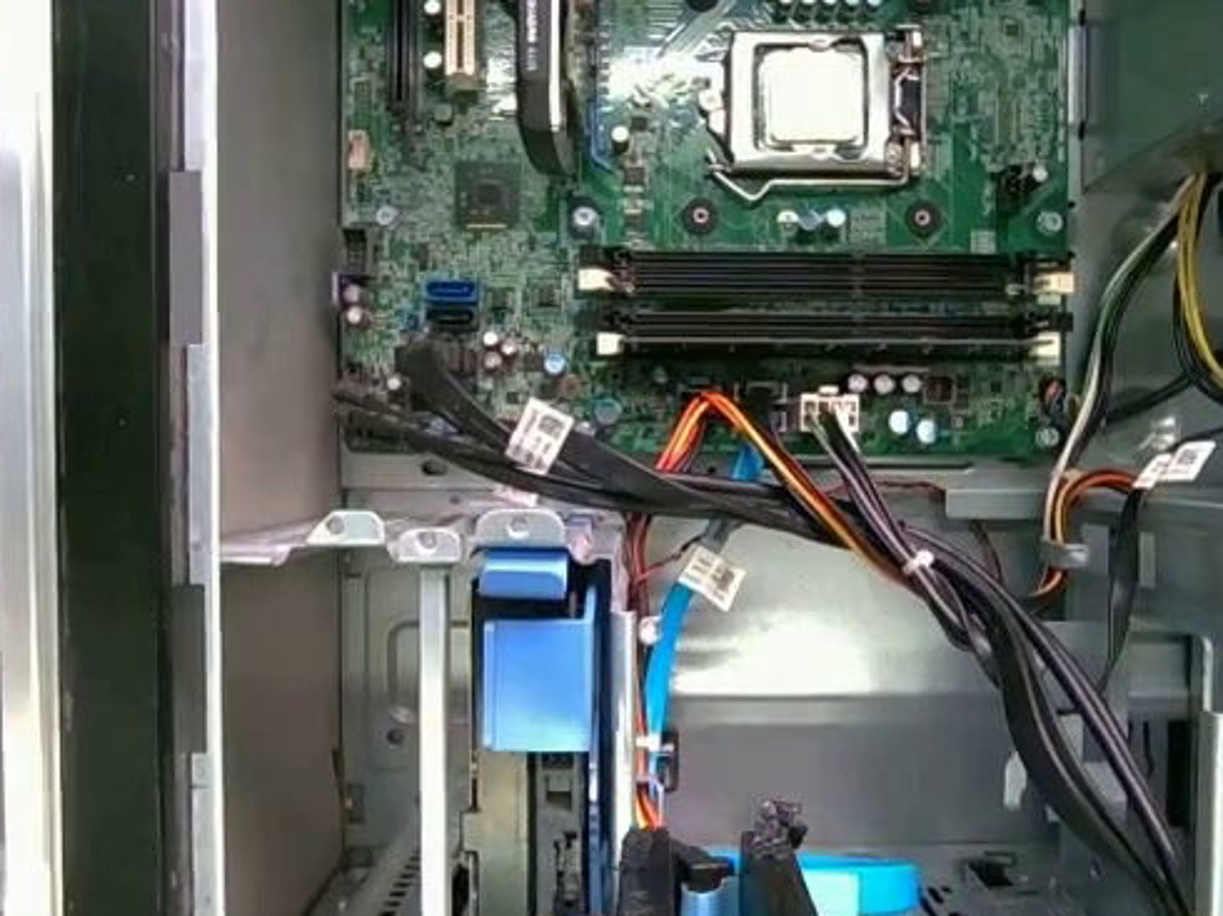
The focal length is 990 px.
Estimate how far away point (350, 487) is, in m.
0.340
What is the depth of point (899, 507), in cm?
34.7
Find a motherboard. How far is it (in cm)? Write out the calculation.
Position in the image: (690, 133)
Opposite edges: (346, 159), (1068, 165)
Size in pixels = √((1068 − 346)² + (165 − 159)²) = 722 px
Physical size ≈ 24.4 cm
Distance = focal length × physical size / size in pixels = 990 × 24.4 / 722 = 33.5 cm
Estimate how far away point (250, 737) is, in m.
0.259
